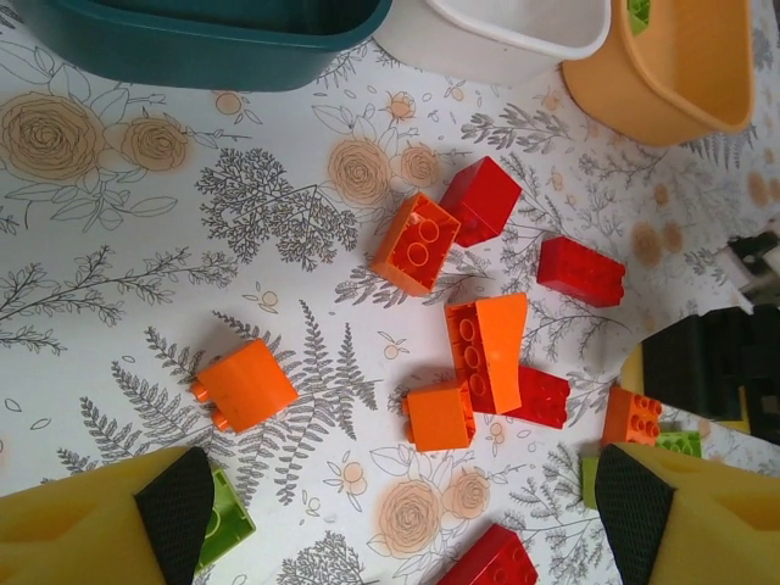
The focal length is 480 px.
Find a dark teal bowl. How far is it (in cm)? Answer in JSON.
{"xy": [241, 45], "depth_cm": 18.5}
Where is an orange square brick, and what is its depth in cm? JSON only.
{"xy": [631, 413], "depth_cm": 32.9}
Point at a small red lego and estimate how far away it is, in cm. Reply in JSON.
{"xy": [573, 268], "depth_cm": 31.9}
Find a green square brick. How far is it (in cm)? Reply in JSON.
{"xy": [684, 441], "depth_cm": 36.3}
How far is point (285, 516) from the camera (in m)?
0.228
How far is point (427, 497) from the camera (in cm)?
26.6
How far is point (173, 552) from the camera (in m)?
0.080
